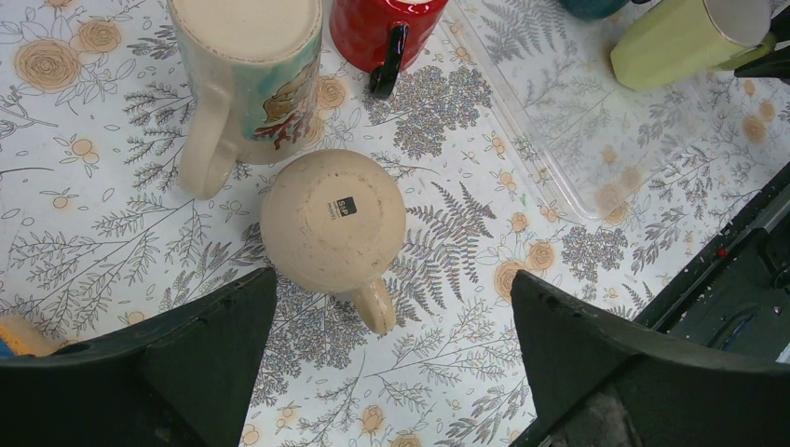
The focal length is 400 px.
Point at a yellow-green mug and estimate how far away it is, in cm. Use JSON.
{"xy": [692, 36], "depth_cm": 35.4}
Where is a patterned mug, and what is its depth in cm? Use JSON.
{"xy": [248, 39], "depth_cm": 19.6}
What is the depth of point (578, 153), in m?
0.417
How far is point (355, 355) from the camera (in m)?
0.325
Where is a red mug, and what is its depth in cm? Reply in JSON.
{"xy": [379, 28], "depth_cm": 30.3}
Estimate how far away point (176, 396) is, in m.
0.083
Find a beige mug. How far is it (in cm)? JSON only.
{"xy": [333, 213], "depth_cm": 24.6}
